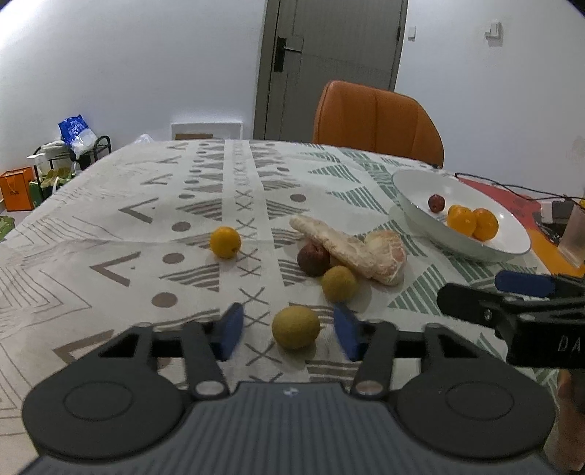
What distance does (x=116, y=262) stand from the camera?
0.192 metres

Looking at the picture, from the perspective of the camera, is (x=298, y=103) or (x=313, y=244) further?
(x=298, y=103)

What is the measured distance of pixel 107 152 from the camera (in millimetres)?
1456

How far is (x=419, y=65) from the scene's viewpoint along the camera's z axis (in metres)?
1.201

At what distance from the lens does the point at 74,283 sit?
16.1 centimetres

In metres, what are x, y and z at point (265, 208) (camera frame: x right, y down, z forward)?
(-0.026, -0.037, 0.283)

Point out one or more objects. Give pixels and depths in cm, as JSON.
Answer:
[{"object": "yellow-green fruit", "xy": [295, 327], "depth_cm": 14.2}, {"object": "patterned tablecloth", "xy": [110, 227], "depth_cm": 22.5}, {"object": "small orange fruit", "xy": [225, 242], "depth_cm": 20.8}, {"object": "dark red fruit", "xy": [313, 259], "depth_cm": 20.4}]

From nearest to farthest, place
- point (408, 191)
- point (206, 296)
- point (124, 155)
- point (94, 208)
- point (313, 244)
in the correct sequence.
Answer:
point (206, 296), point (313, 244), point (94, 208), point (408, 191), point (124, 155)

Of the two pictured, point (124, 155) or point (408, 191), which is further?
point (124, 155)

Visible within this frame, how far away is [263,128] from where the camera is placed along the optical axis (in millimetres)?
1590

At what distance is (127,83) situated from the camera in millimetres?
1259

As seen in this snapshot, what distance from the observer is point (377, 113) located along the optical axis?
768 mm

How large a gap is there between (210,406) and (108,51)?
1985 millimetres

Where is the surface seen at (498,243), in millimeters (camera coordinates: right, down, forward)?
(275, -1, 283)

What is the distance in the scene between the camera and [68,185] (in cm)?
29.6

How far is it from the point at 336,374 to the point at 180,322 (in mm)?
100

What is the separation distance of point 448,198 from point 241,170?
308 mm

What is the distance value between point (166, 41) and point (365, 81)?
4.170ft
